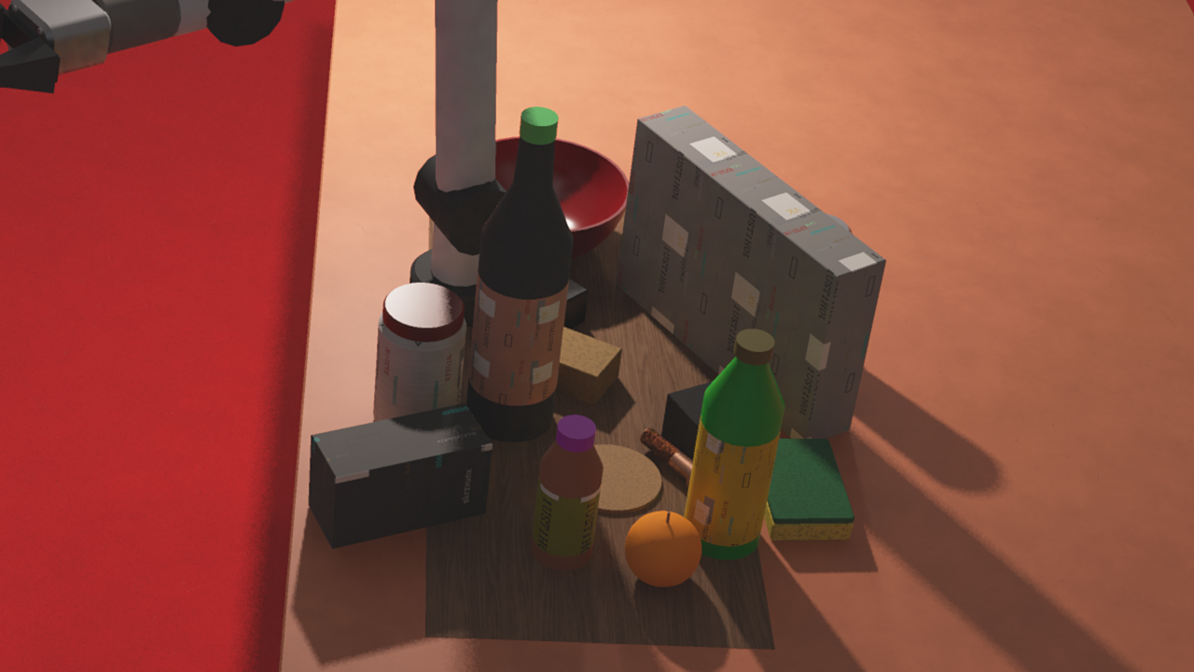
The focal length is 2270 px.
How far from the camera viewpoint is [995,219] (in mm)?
2311

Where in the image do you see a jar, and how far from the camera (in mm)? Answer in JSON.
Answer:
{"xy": [419, 351], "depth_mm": 1861}

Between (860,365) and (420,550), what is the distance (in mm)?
420

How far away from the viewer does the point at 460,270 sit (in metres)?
2.05

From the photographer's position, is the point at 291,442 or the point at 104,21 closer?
the point at 104,21

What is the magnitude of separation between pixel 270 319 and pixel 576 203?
40.99 inches

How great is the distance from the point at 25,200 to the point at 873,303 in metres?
1.79

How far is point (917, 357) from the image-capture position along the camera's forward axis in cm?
210.1

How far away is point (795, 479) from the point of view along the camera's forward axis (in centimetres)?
189.9

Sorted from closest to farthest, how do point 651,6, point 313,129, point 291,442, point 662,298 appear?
point 662,298 → point 651,6 → point 291,442 → point 313,129

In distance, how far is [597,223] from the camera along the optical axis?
210.6cm

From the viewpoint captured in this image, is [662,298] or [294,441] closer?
[662,298]

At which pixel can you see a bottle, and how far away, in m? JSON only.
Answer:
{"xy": [736, 451], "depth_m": 1.778}

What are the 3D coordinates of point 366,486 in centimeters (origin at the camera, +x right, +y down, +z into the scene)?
(-18.1, 11.8, 178.2)

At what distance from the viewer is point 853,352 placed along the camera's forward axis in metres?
1.94

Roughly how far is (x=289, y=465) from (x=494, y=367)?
42.18 inches

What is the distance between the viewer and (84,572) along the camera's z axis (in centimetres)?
271.3

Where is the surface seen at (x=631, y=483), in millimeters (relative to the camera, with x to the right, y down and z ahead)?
(29, 124, 1904)

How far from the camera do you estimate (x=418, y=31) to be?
8.216 feet
